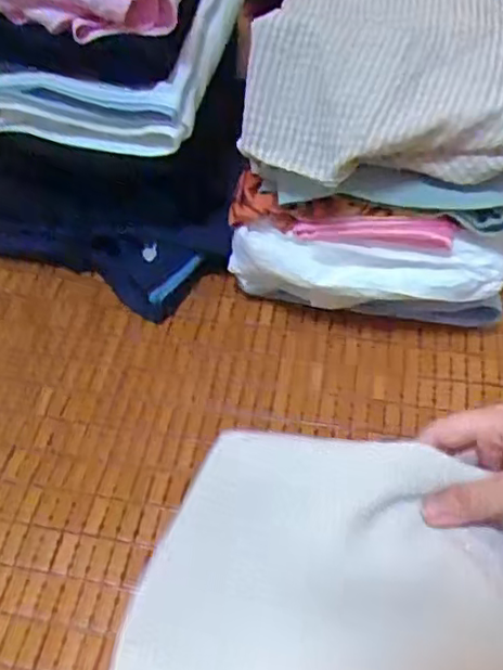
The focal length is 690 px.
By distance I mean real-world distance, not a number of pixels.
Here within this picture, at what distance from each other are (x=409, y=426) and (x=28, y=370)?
34.3cm

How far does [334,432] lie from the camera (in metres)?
0.590

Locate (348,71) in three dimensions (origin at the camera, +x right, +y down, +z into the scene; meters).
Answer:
(0.073, -0.197, 0.509)

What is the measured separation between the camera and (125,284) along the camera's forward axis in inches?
26.41

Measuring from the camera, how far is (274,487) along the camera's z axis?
1.239 feet

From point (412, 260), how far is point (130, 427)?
277 mm

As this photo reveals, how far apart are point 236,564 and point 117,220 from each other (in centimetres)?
38.5

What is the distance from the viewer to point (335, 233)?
582 mm

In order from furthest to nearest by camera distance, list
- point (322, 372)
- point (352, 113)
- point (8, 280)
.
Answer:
point (8, 280)
point (322, 372)
point (352, 113)

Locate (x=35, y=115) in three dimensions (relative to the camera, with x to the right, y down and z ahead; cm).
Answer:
(-18.8, -19.0, 58.9)

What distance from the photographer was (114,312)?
671mm

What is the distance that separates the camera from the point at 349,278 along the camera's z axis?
0.589 m

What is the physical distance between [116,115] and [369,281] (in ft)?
0.835

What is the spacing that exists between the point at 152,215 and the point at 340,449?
34.4cm

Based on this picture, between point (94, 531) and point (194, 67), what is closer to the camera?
point (94, 531)

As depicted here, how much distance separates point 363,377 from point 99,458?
23.5 centimetres

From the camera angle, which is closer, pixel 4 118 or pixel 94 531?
pixel 94 531

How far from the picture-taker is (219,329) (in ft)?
2.167

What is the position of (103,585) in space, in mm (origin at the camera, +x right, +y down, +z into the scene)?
(-108, 182, 515)

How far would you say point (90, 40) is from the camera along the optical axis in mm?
545

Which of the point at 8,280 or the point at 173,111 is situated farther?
the point at 8,280

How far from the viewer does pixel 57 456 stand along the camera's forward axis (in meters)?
0.581

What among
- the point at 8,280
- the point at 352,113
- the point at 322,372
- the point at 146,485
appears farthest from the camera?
the point at 8,280
